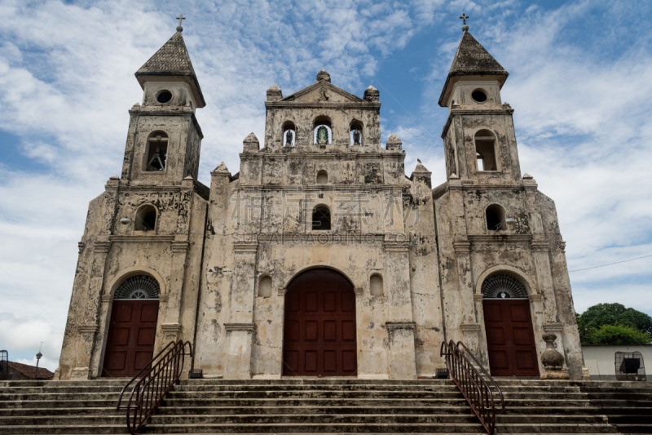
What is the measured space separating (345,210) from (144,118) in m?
8.54

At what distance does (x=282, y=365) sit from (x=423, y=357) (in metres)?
4.35

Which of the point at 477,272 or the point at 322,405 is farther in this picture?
the point at 477,272

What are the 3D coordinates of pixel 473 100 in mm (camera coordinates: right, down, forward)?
(5700, -4516, 19406)

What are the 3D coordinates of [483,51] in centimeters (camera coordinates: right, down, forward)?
(642, -674, 2039)

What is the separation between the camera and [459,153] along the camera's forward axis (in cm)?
1834

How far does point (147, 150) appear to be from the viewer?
18.7 m

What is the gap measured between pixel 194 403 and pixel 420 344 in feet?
23.5

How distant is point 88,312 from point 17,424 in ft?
16.9

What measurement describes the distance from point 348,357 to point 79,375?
817cm

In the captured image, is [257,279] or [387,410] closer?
[387,410]

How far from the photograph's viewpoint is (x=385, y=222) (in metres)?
16.8

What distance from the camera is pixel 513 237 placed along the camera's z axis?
1683 centimetres

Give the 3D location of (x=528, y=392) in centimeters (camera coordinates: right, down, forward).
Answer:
(490, 424, 1212)

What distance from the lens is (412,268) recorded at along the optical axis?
54.0 feet

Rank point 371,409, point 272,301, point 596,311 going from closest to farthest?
point 371,409 → point 272,301 → point 596,311

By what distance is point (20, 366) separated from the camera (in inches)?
1235

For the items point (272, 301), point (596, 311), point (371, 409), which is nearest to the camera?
point (371, 409)

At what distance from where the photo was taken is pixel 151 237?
16.9 metres

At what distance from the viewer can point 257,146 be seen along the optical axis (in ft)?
59.1

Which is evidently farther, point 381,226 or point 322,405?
point 381,226

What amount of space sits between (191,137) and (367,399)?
39.9ft

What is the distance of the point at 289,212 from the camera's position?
16.9 m
